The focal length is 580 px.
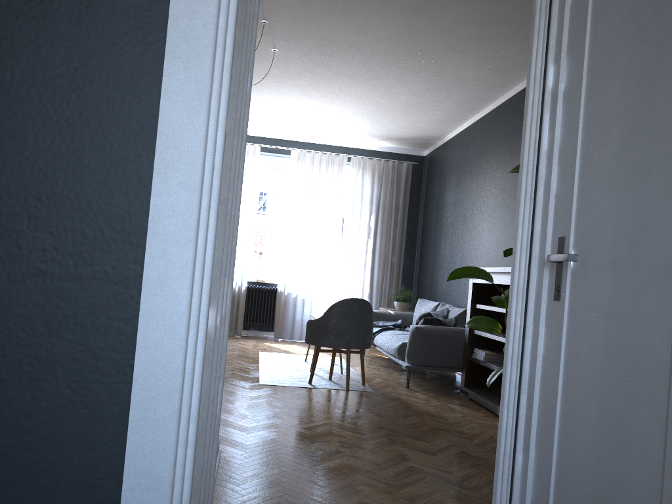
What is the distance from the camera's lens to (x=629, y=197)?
158cm

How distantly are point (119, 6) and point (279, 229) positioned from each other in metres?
7.91

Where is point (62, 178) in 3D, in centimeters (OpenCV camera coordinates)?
(-44, -13, 95)

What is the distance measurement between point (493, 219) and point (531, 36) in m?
4.07

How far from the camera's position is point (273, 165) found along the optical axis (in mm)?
8855

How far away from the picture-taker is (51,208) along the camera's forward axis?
94 cm

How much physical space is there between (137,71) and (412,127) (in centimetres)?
688

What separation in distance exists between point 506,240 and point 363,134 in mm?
3228

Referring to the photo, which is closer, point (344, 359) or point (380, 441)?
point (380, 441)

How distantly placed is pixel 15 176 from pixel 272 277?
788 centimetres

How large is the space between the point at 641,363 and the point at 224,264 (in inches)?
48.5

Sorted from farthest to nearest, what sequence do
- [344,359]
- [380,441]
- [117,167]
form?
1. [344,359]
2. [380,441]
3. [117,167]

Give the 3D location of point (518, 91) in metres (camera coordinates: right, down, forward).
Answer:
(1.79, -1.67, 5.71)

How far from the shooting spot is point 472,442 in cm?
372

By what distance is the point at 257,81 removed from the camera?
6.26 m

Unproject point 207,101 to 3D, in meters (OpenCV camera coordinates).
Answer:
(-0.21, -0.26, 0.95)

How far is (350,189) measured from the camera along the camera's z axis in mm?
8612

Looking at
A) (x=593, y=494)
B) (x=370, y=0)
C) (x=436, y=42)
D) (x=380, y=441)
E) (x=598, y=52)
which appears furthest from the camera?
(x=436, y=42)

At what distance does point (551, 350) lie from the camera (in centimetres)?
189

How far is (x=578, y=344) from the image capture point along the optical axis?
1.76 meters

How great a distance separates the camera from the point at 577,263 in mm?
1803

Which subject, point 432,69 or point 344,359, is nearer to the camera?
point 432,69
